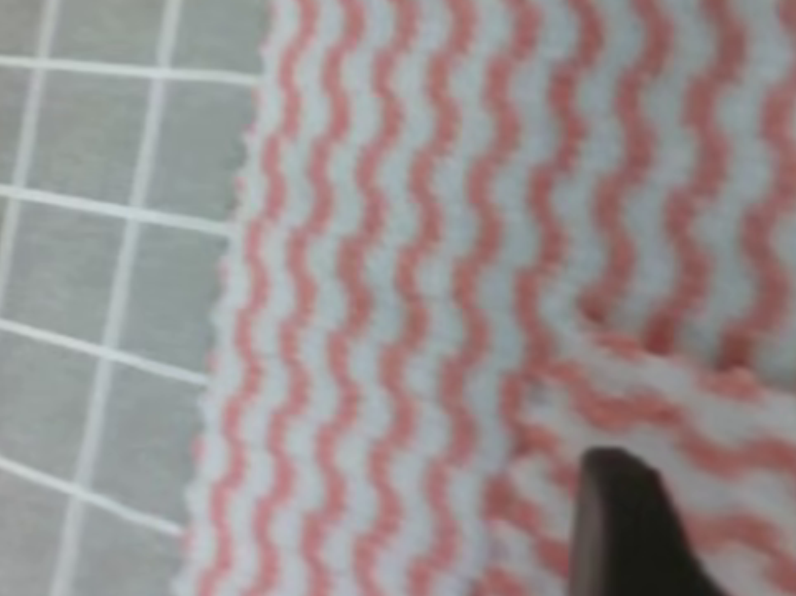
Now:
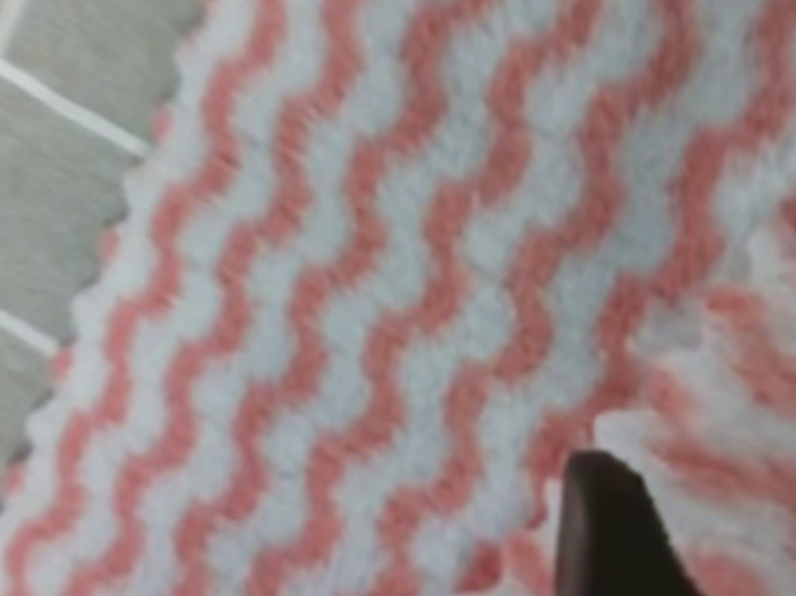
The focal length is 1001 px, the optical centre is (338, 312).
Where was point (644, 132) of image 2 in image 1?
[487, 282]
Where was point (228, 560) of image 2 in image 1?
out of view
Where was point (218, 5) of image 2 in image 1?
[232, 283]
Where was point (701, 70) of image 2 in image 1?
[507, 236]
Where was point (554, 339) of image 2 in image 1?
[473, 426]
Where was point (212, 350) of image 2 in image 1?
[273, 501]
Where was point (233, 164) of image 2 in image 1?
[260, 376]
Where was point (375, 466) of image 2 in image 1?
[389, 547]
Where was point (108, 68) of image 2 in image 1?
[177, 341]
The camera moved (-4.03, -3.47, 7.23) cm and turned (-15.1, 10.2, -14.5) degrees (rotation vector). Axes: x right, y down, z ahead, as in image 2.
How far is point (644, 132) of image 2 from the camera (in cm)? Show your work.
Match in image 1: (487, 282)
Lens distortion: small
With the camera's turn undone = (487, 282) rotated by (15.1, -10.2, 14.5) degrees = (348, 31)
Disparity in x = 348 - 644 = -296 px
Pixels from centre = 348 - 338 = 10 px
Depth = (focal length × move right - pixels from centre × move ahead) / disparity = (1001 × (-4.03) - 10 × 7.23) / (-296) = (-4034.03 - 72.3) / (-296) = -4106.33 / (-296) = 13.9 cm
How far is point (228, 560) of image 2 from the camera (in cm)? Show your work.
Match in image 1: out of view, so can't triangulate
Estimated depth ≈ 16.4 cm
